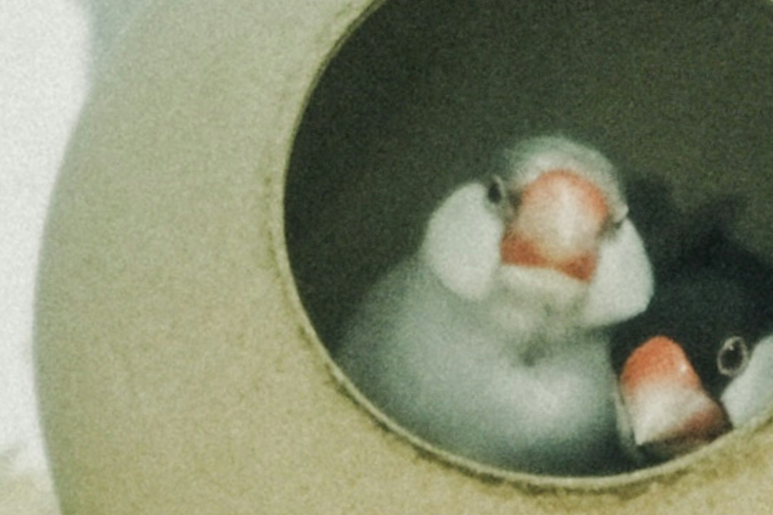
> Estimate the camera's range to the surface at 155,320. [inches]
Approximately 16.5 in.
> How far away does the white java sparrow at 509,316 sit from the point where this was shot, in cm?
Approximately 44.6 cm.
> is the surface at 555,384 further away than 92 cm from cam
No.
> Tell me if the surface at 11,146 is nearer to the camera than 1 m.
Yes.
